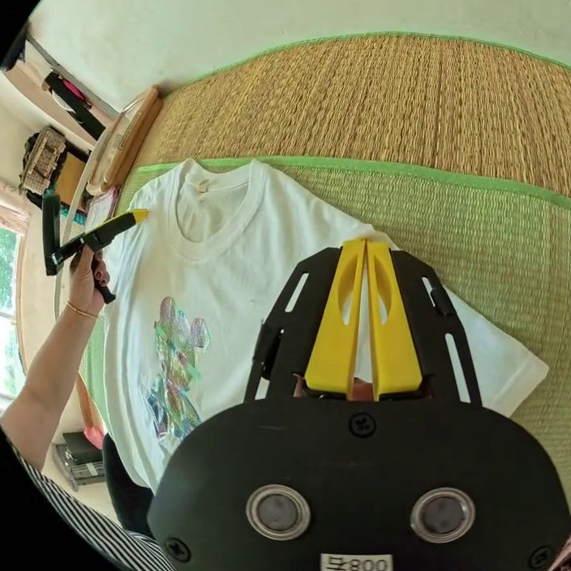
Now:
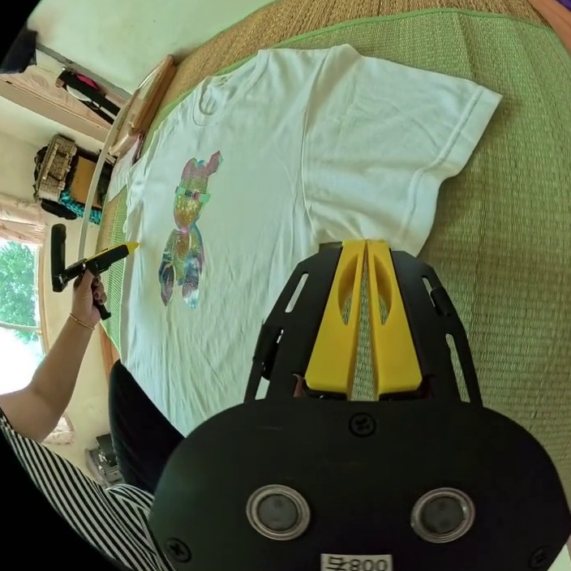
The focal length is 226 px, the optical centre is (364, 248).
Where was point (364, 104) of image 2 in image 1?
hidden
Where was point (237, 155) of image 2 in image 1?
[228, 353]
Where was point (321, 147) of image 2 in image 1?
hidden
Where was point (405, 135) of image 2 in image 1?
hidden
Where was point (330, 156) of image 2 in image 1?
hidden
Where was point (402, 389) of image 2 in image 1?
on the gripper
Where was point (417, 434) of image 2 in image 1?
on the gripper
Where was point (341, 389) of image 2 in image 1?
on the gripper
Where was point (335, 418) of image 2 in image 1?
on the gripper
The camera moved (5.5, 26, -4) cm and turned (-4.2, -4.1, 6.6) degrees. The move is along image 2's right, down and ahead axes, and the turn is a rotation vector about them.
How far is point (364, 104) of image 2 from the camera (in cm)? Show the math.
In image 1: hidden, so can't triangulate
Depth ≈ 23.1 cm
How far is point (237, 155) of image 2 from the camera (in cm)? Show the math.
In image 1: (228, 353)
Lens distortion: too large to triangulate
Depth ≈ 28.5 cm
